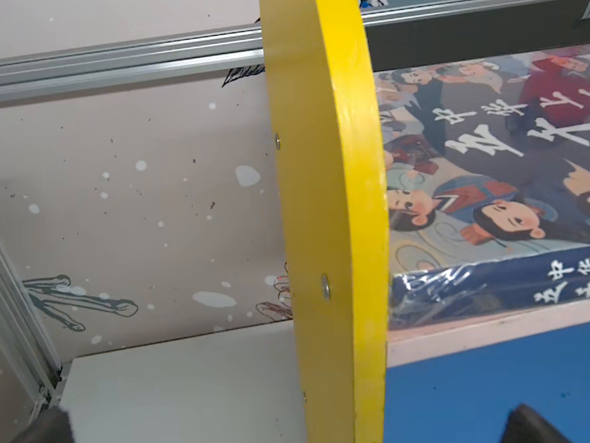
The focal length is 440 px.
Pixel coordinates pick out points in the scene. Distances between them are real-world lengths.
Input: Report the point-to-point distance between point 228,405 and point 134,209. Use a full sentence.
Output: The distance from point 228,405 to point 134,209 is 0.271 m.
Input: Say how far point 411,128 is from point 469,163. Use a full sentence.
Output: Going straight from point 411,128 to point 469,163 covers 0.040 m.
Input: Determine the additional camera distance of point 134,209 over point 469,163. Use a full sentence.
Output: The front-to-back separation from point 469,163 back to point 134,209 is 0.390 m.
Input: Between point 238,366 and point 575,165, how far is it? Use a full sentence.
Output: The 3D distance between point 575,165 and point 238,366 comes to 0.550 m.
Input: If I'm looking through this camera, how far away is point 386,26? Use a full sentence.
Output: The distance between the lens and point 386,26 is 0.446 m.
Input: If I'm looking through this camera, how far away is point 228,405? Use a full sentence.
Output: The distance from the camera to point 228,405 is 0.612 m.
